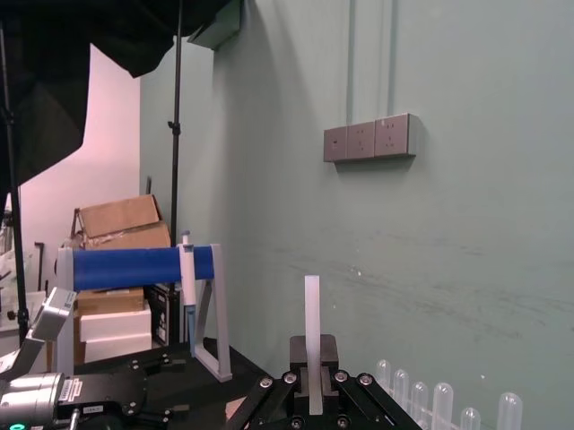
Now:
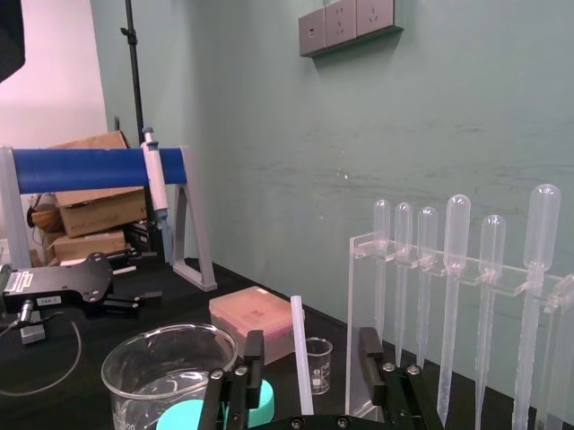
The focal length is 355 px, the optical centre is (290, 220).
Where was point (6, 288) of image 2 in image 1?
[60, 397]
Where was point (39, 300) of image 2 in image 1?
[85, 409]
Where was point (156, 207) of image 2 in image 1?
[185, 302]
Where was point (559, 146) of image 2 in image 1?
[553, 283]
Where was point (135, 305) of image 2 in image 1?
[166, 419]
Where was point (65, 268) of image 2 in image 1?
[108, 376]
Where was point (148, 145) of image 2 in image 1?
[184, 247]
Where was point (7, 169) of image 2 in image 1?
[67, 269]
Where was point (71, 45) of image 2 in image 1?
[118, 112]
